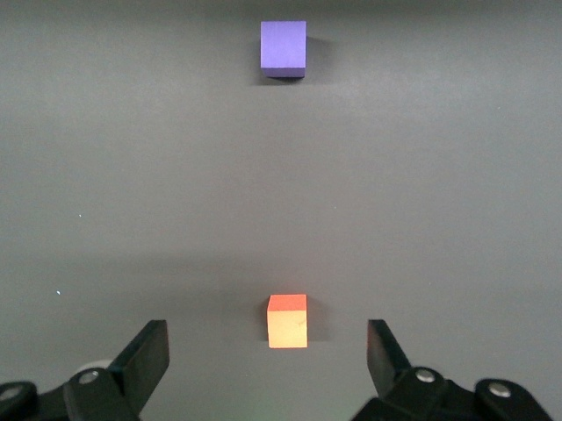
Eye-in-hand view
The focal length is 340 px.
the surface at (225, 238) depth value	22.3 in
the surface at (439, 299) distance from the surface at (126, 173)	22.0 in
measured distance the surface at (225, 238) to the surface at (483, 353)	19.0 in
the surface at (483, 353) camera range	22.7 in
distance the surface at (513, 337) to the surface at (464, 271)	5.8 in
